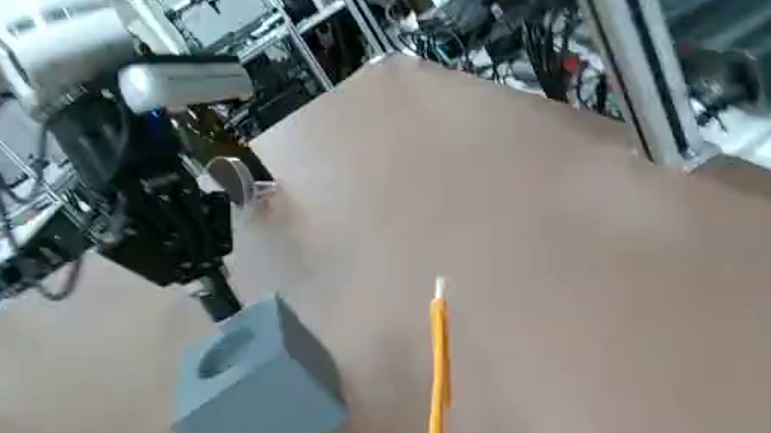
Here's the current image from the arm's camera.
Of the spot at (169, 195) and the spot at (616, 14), the spot at (169, 195) is higher.
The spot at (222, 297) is ten centimetres above the tabletop.
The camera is twenty-five centimetres above the tabletop.
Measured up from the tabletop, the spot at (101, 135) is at twenty-four centimetres.
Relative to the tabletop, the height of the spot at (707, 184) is zero centimetres.
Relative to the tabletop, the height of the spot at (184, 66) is twenty-four centimetres.
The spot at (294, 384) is five centimetres above the tabletop.
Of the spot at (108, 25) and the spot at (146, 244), the spot at (146, 244) is lower.
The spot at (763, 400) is zero centimetres above the tabletop.
